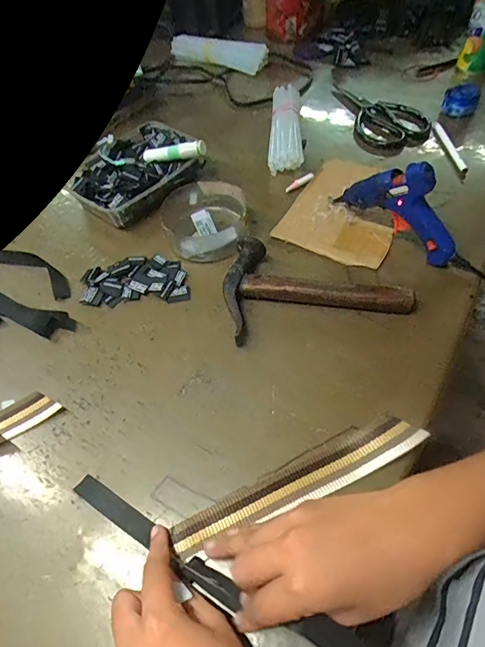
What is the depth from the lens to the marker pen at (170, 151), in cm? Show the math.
Opposite edges: (143, 159), (206, 147)
Actual span parallel to the image plane ≈ 8.2 cm
Span in the image = √((206 − 143)² + (159 − 147)²) = 64 px
Focal length ≈ 420 px
Depth = focal length × actual span ÷ span in the image = 420 × 8.2 ÷ 64 = 53.8 cm
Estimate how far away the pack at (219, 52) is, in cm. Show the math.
Opposite edges: (171, 49), (267, 60)
Actual span parallel to the image plane ≈ 17.2 cm
Span in the image = √((267 − 171)² + (60 − 49)²) = 97 px
Depth = focal length × actual span ÷ span in the image = 420 × 17.2 ÷ 97 = 74.5 cm
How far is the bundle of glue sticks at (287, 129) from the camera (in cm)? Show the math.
Opposite edges: (280, 85), (286, 171)
Actual span parallel to the image plane ≈ 12.2 cm
Span in the image = √((286 − 280)² + (171 − 85)²) = 86 px
Depth = focal length × actual span ÷ span in the image = 420 × 12.2 ÷ 86 = 59.6 cm
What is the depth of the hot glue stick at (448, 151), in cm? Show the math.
Opposite edges: (433, 122), (465, 175)
Actual span parallel to the image plane ≈ 8.2 cm
Span in the image = √((465 − 433)² + (175 − 122)²) = 62 px
Depth = focal length × actual span ÷ span in the image = 420 × 8.2 ÷ 62 = 55.5 cm
